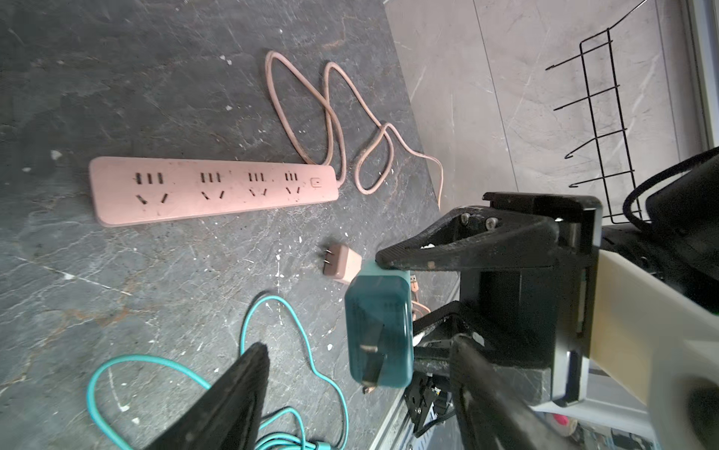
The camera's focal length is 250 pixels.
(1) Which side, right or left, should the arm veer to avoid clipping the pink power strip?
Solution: right
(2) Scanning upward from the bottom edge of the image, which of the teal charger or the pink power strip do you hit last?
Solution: the pink power strip
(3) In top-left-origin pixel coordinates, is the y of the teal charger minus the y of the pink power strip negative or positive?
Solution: positive
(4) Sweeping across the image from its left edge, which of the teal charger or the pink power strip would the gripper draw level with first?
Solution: the pink power strip
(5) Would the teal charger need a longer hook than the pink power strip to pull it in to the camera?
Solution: no
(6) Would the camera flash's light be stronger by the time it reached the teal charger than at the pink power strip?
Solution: yes
